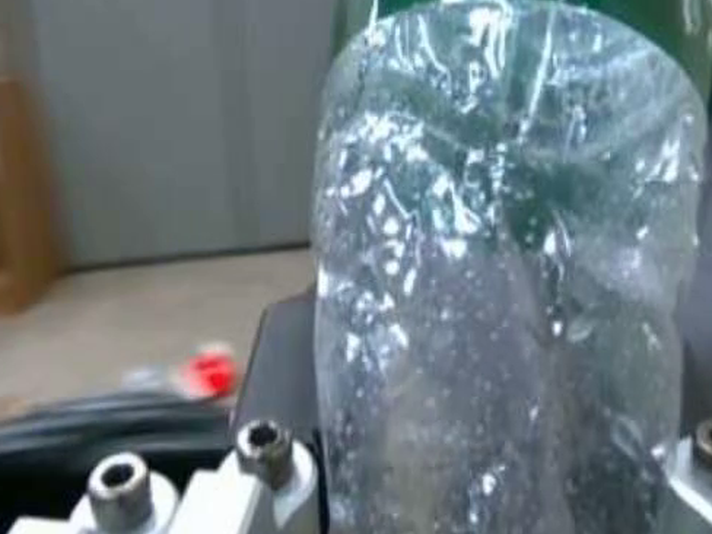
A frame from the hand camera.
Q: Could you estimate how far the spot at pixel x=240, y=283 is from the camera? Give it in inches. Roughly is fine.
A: Somewhere near 73 in.
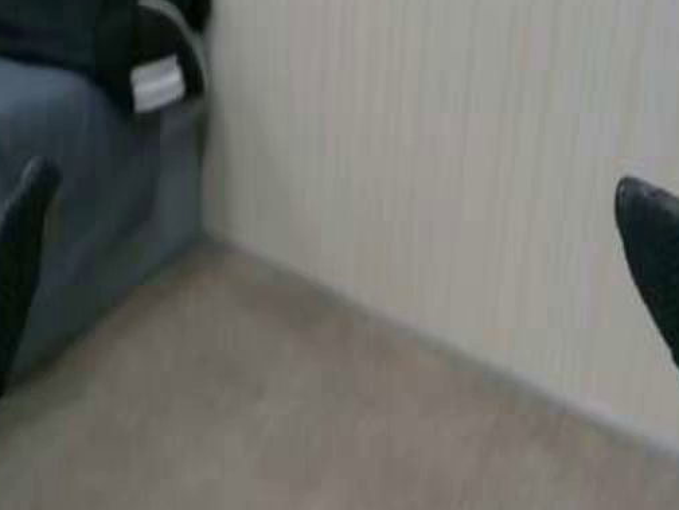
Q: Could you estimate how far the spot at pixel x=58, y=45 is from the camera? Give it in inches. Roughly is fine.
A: Somewhere near 33 in.
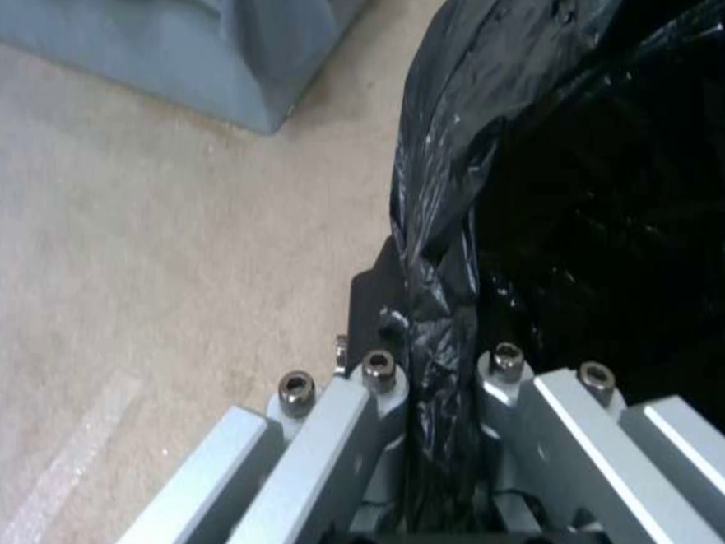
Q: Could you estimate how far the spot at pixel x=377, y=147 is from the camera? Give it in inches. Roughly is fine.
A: Somewhere near 26 in.
